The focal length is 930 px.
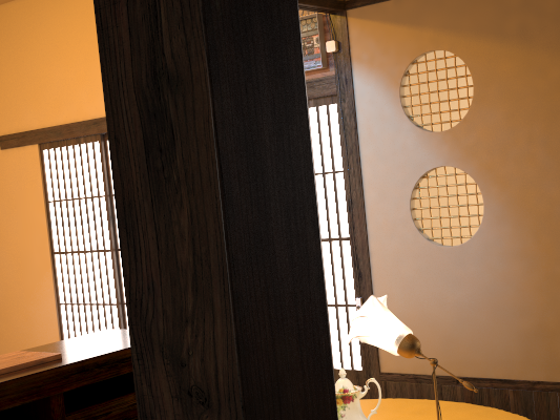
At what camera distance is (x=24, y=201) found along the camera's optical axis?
22.8 feet

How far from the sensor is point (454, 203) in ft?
20.3

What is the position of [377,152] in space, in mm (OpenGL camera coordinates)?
(529, 310, -5065)

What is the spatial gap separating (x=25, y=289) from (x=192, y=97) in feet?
22.0

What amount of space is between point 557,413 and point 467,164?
131cm

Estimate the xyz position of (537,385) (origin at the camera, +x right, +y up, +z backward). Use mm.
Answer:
(1273, -871, -4612)

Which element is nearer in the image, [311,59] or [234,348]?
[234,348]

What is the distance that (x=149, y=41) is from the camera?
65 cm

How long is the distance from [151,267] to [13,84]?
6.60m

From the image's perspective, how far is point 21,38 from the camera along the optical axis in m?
6.81

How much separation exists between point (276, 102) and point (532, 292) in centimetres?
415

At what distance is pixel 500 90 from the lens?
15.1ft

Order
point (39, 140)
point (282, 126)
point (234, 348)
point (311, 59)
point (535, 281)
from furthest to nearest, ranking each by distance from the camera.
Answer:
point (39, 140) → point (311, 59) → point (535, 281) → point (282, 126) → point (234, 348)

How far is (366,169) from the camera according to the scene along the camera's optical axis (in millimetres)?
5119

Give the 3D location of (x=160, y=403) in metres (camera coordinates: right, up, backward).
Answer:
(-0.09, -0.14, -0.67)

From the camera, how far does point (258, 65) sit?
66 cm

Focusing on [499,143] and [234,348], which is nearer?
[234,348]

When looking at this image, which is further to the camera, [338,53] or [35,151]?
[35,151]

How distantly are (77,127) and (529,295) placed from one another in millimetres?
3412

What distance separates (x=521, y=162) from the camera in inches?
180

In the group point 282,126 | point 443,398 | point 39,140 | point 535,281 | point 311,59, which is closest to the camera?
point 282,126

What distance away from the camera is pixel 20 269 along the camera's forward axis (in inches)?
278

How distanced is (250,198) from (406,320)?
4497 millimetres
